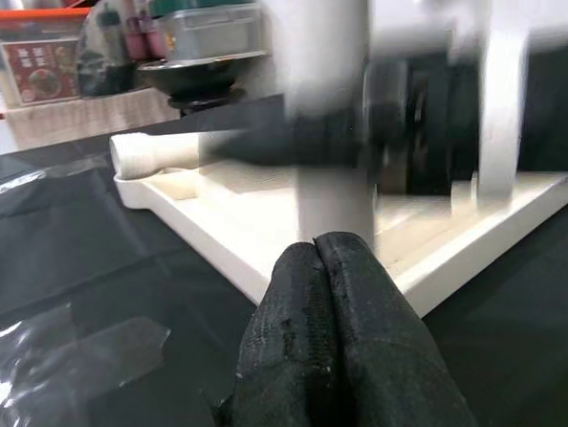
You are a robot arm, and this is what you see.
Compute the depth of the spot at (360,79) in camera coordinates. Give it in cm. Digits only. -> 13.1
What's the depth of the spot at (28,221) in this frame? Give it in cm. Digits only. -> 44.1
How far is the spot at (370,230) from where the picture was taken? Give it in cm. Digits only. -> 17.7
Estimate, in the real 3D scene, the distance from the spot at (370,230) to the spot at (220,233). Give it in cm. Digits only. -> 15.7
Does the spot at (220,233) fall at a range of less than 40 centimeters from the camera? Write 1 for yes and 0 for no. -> 1
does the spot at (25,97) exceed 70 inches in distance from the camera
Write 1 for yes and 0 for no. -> 0
